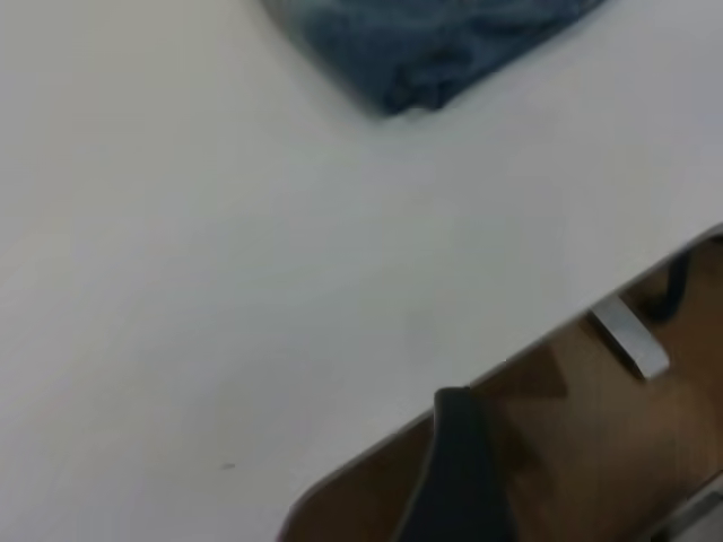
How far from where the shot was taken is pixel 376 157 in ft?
1.716

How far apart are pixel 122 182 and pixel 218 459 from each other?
8.80 inches

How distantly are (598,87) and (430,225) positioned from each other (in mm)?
201

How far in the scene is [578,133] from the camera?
0.540 meters

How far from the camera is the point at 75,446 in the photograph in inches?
15.69

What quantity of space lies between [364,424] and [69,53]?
400 millimetres

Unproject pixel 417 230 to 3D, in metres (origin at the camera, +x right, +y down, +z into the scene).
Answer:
(0.034, -0.034, 0.487)

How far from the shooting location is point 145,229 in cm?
48.1

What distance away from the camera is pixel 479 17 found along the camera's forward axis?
52.1 centimetres

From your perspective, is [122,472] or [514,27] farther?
[514,27]

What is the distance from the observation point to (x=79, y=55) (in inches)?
22.58

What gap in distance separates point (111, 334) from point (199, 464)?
104mm

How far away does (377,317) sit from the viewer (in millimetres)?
448

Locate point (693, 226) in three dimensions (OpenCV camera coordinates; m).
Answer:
(0.230, -0.038, 0.496)

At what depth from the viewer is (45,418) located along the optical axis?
16.00 inches

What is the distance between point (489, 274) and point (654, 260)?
11.6 centimetres

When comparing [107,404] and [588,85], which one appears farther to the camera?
[588,85]

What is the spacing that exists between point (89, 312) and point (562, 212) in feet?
1.076

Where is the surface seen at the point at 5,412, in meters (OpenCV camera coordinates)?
(-0.212, 0.078, 0.408)

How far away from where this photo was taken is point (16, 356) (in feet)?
1.399
